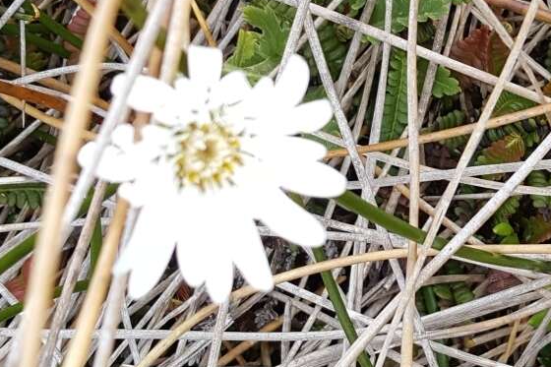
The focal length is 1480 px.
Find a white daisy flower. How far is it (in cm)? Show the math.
Location: (216, 172)
Edge pixels: (128, 275), (306, 61)
Span in the image = √((306 − 128)² + (275 − 61)²) = 278 px
Physical span ≈ 2.8 cm
Distance from the camera = focal length × physical span / span in the image = 1480 × 2.8 / 278 = 14.9 cm
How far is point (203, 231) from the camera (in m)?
0.148
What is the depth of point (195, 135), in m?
0.149
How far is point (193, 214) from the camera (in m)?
0.147
